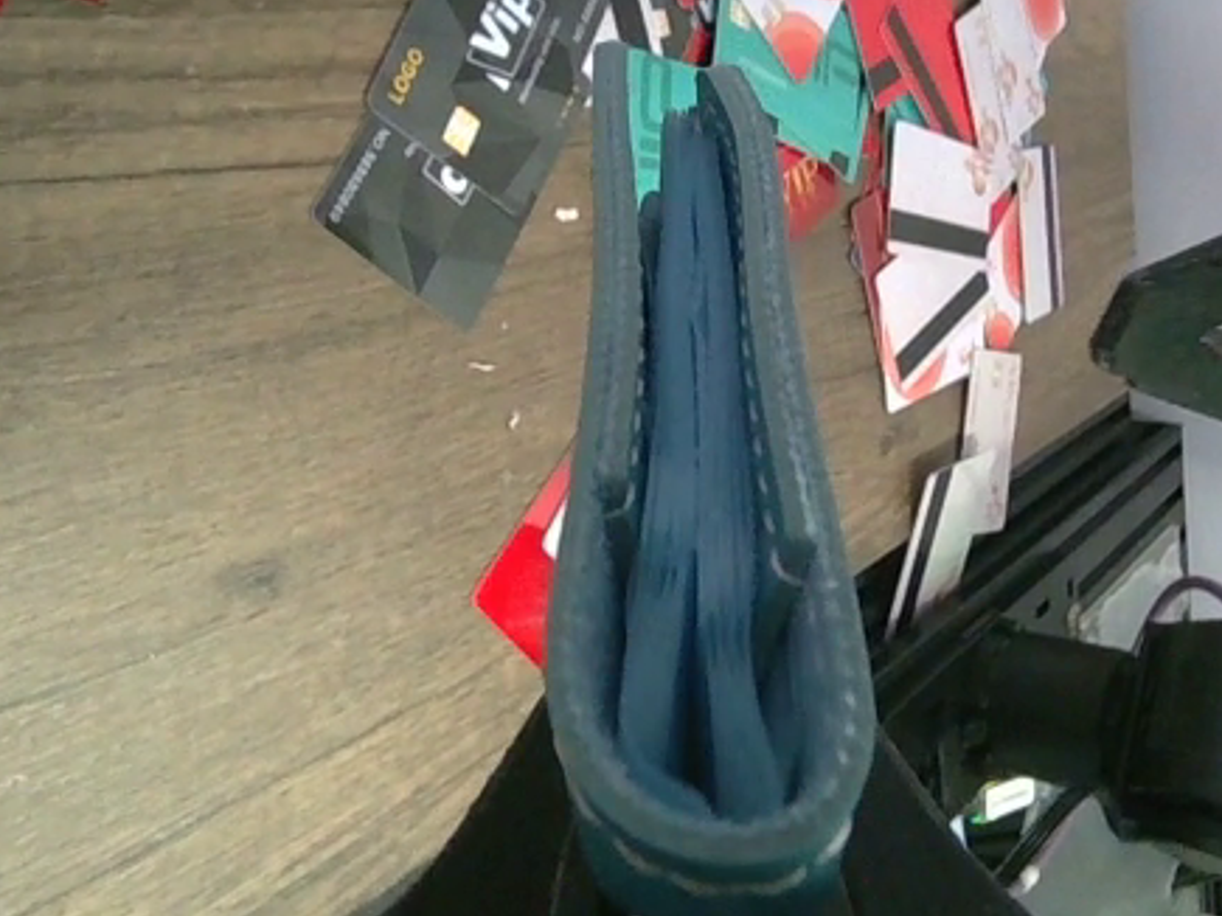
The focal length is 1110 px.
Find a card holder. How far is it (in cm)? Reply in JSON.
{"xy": [712, 701], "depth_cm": 5.2}
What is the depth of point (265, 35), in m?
0.245
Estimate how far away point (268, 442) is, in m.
0.246
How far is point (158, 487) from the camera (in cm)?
22.7
